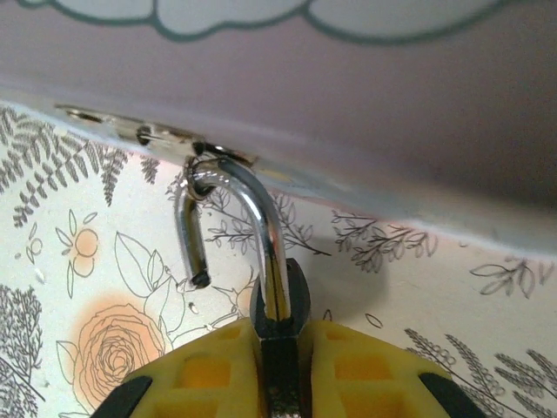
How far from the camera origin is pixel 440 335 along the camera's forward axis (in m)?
0.090

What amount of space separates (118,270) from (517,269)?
12.3 cm

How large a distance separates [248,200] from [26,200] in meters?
0.113

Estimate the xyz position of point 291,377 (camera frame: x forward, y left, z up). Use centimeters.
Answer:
(7.7, -0.2, -3.8)

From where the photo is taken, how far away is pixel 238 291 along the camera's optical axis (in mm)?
107

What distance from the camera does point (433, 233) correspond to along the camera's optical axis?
0.307 ft

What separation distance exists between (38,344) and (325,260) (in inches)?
4.42

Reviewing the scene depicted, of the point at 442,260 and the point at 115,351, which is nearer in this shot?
the point at 442,260

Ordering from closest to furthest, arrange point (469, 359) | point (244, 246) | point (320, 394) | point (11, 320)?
1. point (320, 394)
2. point (469, 359)
3. point (244, 246)
4. point (11, 320)

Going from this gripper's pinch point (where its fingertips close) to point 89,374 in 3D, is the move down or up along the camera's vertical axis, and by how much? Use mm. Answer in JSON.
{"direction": "down", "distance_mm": 23}

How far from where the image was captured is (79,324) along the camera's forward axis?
12.2cm

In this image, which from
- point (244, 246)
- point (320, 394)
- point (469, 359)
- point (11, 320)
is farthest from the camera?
point (11, 320)

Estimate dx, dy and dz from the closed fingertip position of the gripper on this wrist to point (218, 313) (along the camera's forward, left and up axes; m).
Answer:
(0.014, 0.021, 0.003)

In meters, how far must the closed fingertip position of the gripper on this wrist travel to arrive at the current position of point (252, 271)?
0.023

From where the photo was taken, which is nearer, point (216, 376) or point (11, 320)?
point (216, 376)

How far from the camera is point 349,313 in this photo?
97mm

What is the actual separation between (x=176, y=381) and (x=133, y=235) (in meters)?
0.068

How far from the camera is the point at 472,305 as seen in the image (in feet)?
0.291

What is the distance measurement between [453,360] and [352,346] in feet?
0.113

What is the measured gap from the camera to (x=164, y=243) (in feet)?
0.381

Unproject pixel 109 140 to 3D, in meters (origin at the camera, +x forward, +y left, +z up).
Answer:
(0.128, 0.065, 0.026)

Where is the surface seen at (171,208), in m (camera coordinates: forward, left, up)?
(0.117, 0.038, 0.000)

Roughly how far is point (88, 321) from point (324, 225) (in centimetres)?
9.1

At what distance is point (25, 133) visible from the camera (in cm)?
14.1

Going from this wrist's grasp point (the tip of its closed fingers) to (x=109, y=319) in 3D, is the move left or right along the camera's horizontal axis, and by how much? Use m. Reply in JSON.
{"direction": "left", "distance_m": 0.062}

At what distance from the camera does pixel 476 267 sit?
0.090m

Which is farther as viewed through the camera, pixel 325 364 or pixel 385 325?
pixel 385 325
